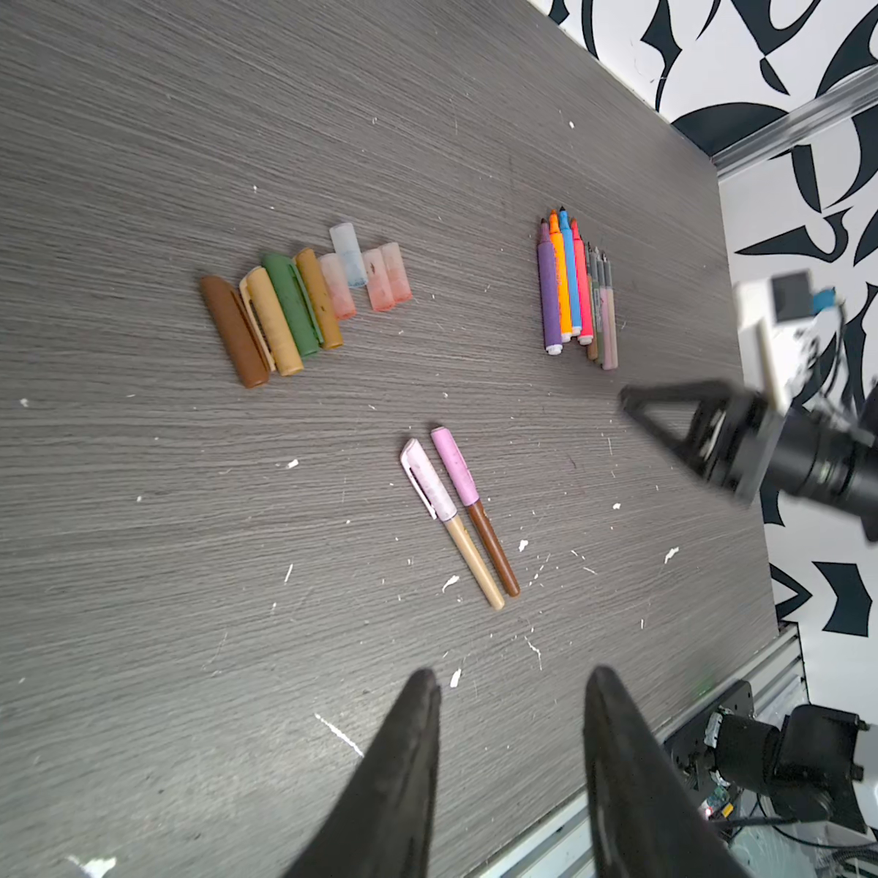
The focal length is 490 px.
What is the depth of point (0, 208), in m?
0.217
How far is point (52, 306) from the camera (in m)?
0.225
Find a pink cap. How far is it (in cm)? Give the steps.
Location: (445, 443)
Opposite edges: (437, 428), (473, 503)
Size in the image = √((473 − 437)² + (503 − 428)²) = 83 px
True size ≈ 5.8 cm
Depth = focal length × true size / size in the image = 490 × 5.8 / 83 = 34.2 cm
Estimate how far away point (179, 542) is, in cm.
24.5
